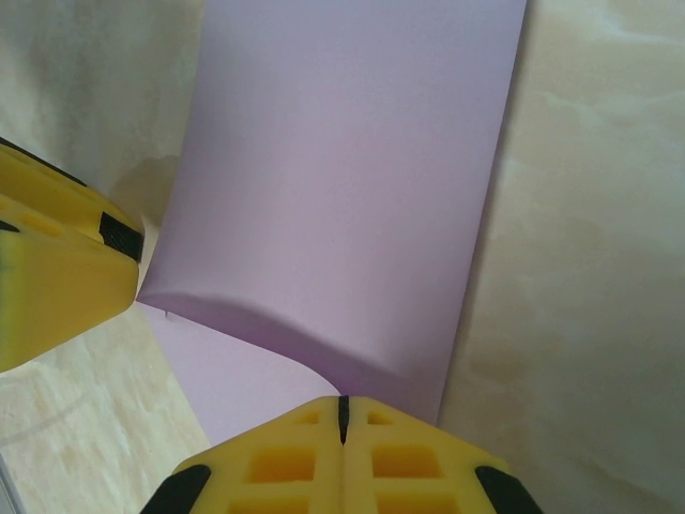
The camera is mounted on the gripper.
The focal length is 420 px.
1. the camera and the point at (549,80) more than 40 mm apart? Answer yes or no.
Yes.
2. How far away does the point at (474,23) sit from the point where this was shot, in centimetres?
9.1
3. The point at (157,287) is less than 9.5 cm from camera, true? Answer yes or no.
No.
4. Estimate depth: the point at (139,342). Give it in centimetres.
16.5
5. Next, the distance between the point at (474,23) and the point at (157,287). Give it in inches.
5.1
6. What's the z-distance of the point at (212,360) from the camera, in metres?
0.141
